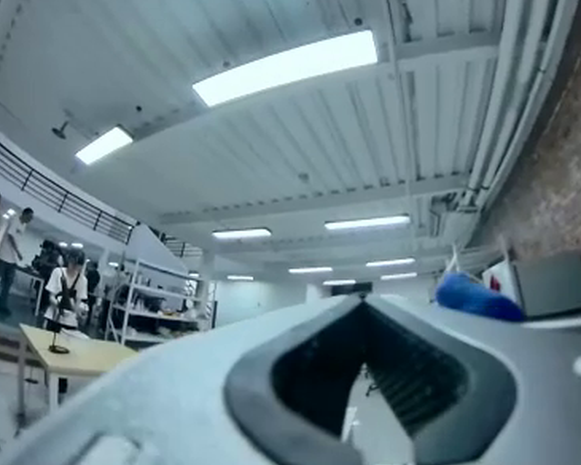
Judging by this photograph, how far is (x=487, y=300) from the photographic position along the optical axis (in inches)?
5.11

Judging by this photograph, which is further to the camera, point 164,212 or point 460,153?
point 164,212

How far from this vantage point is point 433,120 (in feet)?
5.558

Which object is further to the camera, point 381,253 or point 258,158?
point 381,253

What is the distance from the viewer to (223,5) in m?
1.070

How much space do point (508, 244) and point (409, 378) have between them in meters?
3.084

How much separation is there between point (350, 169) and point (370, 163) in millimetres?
246

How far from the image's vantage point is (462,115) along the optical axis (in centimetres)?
156.3

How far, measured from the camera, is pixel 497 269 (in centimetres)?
117.6

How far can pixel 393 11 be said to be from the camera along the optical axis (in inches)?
36.51

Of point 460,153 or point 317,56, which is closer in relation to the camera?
point 317,56

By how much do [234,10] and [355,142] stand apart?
155.1cm

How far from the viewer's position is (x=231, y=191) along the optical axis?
345.5 cm

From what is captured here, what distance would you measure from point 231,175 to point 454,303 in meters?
3.100

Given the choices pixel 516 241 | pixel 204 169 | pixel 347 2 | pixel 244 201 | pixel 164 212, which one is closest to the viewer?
pixel 347 2

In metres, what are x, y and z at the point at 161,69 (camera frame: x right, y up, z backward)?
(-1.092, 1.199, -1.578)

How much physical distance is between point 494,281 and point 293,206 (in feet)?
8.705

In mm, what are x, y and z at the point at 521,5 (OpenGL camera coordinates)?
(997, 997, -429)

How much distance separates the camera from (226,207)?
4.027 metres

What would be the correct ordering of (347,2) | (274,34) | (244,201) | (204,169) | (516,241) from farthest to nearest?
(244,201)
(204,169)
(516,241)
(274,34)
(347,2)

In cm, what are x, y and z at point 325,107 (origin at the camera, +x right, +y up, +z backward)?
(25.8, 102.8, -178.3)

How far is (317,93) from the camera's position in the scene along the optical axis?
5.403ft

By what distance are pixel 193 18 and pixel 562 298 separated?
2.858m
